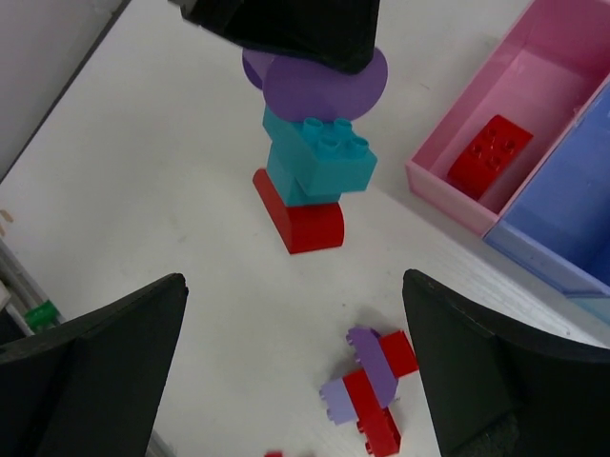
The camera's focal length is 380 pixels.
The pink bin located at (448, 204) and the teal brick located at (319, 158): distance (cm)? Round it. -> 16 centimetres.
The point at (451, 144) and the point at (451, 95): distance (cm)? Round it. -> 5 centimetres.
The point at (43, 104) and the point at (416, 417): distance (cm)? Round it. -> 66 centimetres.
